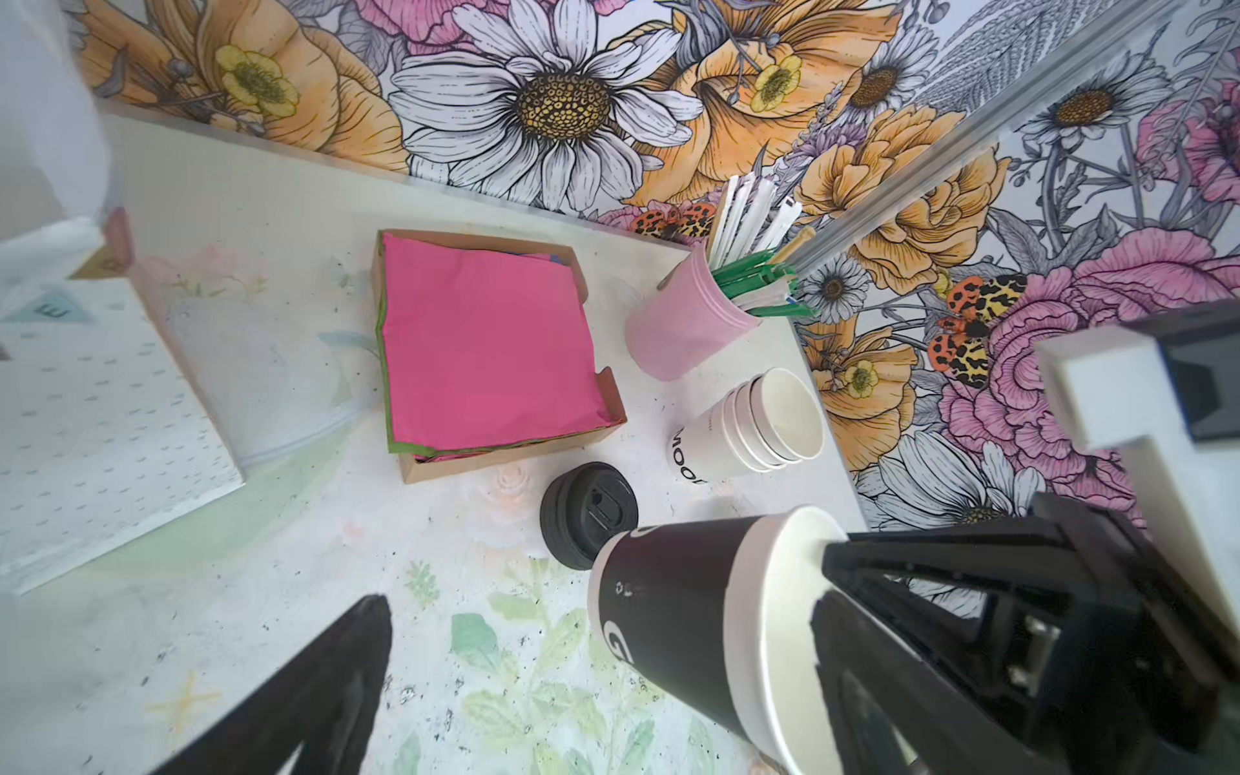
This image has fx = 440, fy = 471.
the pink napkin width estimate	0.20 m
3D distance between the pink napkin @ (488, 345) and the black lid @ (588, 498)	0.16 m
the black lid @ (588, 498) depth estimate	0.40 m
